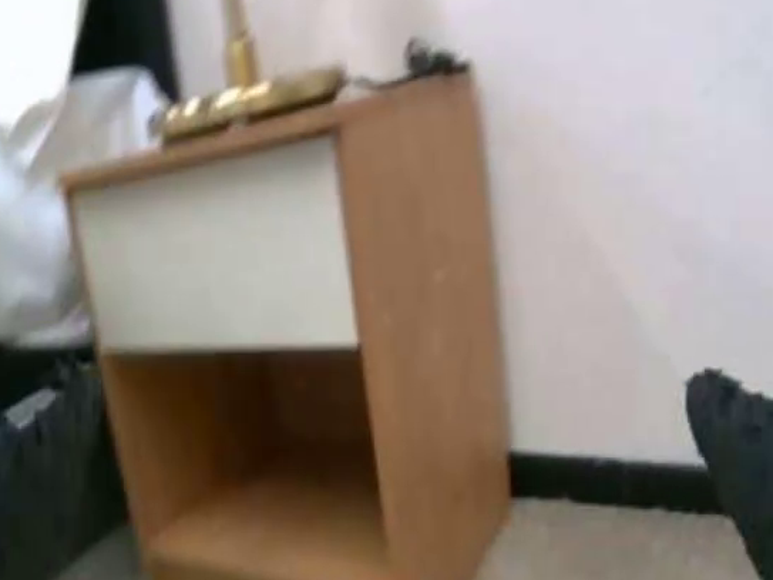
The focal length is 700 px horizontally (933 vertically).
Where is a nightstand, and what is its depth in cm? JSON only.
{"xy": [285, 375], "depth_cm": 112.4}
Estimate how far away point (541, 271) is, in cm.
88.0
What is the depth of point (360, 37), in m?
0.931
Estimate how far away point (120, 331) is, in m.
0.821
